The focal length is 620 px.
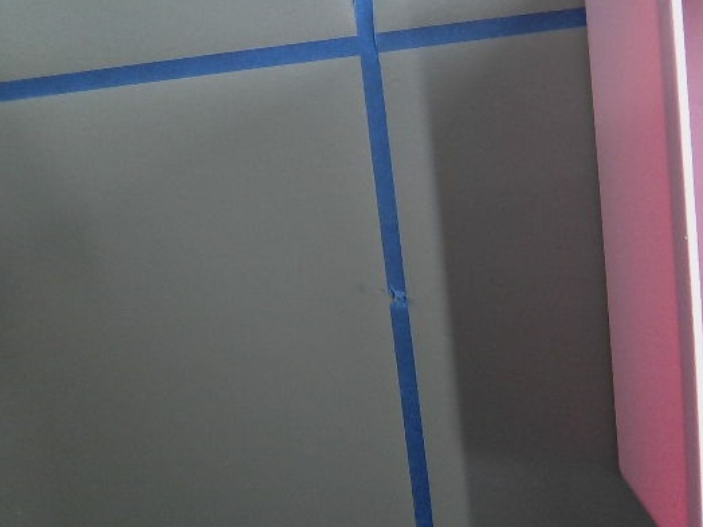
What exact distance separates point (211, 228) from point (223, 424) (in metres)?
0.110

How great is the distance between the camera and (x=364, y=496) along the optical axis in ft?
1.165

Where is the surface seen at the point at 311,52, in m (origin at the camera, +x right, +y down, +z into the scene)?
(-0.021, -0.110, 0.328)

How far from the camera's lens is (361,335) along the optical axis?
1.132 feet

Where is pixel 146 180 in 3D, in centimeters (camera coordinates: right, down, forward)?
(-11.0, -4.5, 33.4)

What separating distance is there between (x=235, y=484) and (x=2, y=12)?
0.284 metres

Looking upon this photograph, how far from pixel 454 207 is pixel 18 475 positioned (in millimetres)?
288

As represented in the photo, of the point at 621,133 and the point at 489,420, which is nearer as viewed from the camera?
the point at 621,133

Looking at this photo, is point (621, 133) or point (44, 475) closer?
point (621, 133)

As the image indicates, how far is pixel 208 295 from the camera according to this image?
1.121 feet

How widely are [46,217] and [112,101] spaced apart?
7.2 cm

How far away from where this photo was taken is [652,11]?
0.808 feet

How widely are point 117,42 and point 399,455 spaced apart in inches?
10.66

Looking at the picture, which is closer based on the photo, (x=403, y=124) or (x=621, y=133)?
(x=621, y=133)

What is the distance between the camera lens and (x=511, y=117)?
332 millimetres

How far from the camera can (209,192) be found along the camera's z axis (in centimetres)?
33.5

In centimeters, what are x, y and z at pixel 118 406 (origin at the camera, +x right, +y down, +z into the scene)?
(-13.0, 8.0, 34.8)

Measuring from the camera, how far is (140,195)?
0.335m

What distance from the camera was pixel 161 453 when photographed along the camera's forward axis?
0.351m

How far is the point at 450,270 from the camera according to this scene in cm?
34.1

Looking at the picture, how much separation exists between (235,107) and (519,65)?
15.1 centimetres
